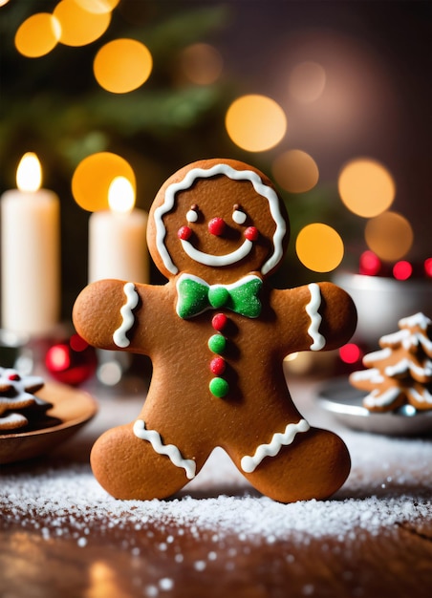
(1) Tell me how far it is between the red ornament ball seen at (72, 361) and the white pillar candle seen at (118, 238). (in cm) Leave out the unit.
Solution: 8.6
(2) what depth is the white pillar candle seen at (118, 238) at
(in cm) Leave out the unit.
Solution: 75.8
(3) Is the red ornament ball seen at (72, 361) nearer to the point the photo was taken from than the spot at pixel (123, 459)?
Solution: No
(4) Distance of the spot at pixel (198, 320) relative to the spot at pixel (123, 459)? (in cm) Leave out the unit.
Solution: 7.1
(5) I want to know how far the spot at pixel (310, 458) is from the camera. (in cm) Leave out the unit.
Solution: 51.8
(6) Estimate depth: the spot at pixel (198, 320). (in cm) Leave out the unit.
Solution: 51.9
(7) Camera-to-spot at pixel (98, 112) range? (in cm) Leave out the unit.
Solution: 81.4
